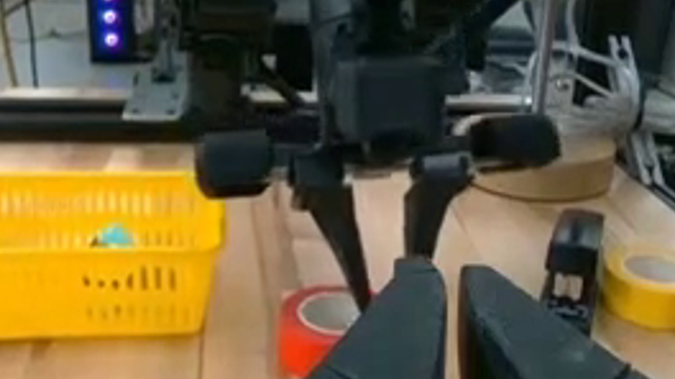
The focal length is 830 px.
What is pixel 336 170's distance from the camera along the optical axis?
0.415 m

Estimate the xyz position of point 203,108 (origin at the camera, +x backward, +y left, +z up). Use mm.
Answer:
(-791, 126, 77)

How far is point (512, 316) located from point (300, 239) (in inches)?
19.55

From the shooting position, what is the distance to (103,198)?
0.542m

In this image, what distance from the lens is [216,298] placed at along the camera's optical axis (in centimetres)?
50.7

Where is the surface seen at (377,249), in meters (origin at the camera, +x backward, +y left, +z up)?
(-0.577, -0.028, -0.041)

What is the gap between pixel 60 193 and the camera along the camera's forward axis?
1.768 feet

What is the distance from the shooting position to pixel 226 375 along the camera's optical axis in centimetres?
43.8

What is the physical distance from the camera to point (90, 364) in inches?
17.35

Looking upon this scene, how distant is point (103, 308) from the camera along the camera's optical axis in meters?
0.453

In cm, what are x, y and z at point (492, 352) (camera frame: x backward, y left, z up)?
(-8.5, -1.6, -1.6)

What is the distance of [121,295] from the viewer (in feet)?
1.476

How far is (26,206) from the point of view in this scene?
538 mm
